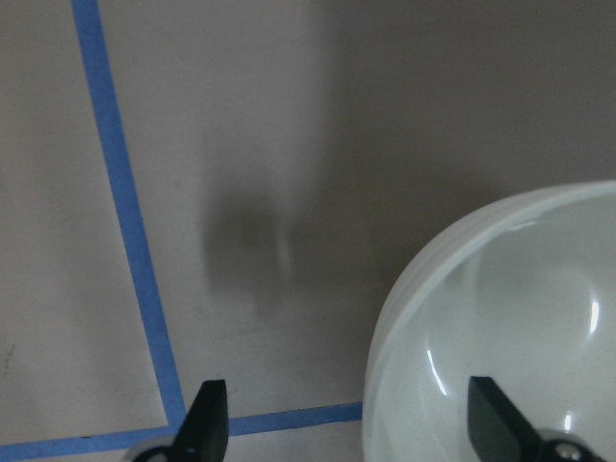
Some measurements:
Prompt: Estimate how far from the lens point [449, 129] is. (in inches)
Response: That's 6.9 in.

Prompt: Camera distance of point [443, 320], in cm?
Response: It's about 19.7 cm away.

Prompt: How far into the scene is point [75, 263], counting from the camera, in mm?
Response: Estimated at 183 mm.

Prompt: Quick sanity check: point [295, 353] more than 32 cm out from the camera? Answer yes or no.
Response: no

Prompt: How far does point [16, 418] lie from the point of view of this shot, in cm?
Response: Around 20.1 cm.

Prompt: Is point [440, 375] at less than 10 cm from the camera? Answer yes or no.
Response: no

